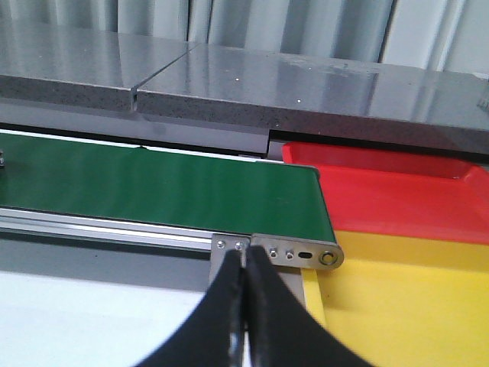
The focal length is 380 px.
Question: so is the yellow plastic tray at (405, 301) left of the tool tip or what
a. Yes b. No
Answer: b

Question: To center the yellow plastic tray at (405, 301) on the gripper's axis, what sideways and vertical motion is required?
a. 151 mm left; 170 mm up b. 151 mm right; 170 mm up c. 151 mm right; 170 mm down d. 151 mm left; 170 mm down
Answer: c

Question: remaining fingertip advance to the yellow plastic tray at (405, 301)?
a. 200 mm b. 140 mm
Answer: a

